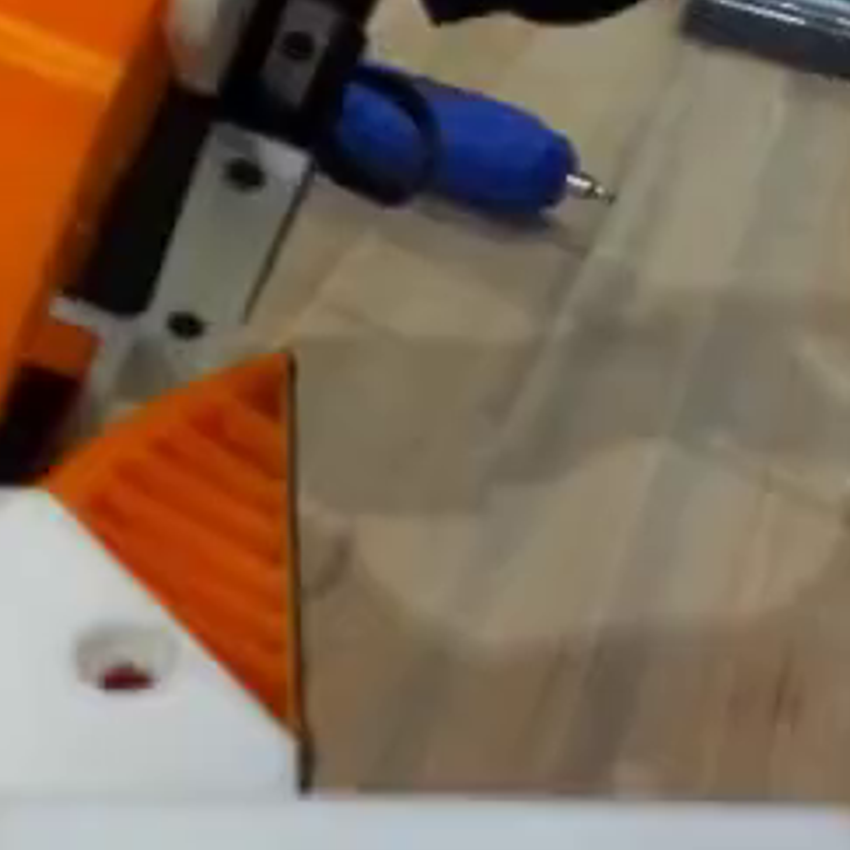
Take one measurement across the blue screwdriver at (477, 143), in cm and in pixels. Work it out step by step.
True span ≈ 4.9 cm
Edge pixels: (460, 206), (491, 98)
Span in the image = √((491 − 460)² + (206 − 98)²) = 112 px
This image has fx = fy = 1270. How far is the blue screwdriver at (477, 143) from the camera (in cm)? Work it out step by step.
Distance = focal length × true span / span in the image = 1270 × 4.9 / 112 = 55.6 cm
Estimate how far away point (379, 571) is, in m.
0.389
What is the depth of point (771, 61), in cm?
76.0
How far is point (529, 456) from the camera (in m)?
0.443
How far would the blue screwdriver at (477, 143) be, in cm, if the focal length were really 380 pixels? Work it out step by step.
Distance = focal length × true span / span in the image = 380 × 4.9 / 112 = 16.6 cm
